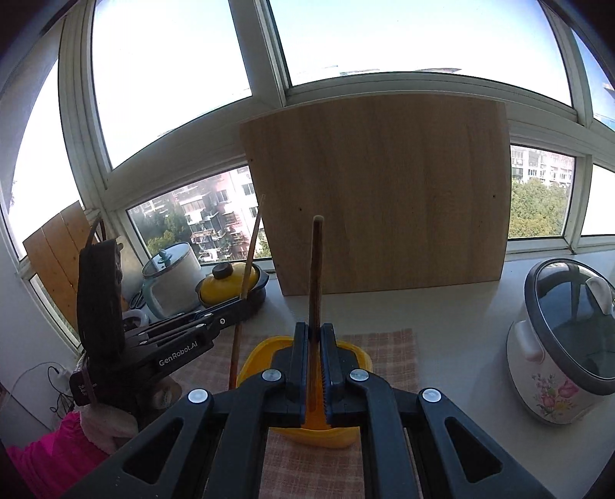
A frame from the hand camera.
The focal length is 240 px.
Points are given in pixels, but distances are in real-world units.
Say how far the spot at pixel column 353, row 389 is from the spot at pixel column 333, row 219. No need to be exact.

0.42 metres.

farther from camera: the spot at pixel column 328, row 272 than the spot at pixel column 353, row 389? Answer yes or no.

Yes.

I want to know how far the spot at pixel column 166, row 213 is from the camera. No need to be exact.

0.67 metres.

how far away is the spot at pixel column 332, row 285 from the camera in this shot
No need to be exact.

0.54 metres.

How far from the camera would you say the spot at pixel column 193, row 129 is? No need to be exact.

0.45 metres.

